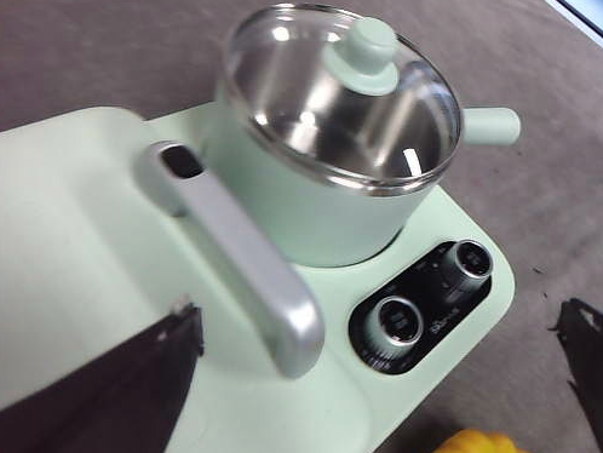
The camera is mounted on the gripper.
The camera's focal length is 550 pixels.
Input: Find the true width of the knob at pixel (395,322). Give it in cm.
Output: About 3.7 centimeters.
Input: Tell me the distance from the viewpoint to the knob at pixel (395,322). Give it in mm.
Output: The depth is 333 millimeters.
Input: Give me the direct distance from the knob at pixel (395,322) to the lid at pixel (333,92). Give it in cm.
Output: roughly 14.5 centimeters
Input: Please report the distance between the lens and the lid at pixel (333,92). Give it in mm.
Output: Close to 334 millimeters.
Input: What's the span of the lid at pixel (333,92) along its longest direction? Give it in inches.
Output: around 6.0 inches
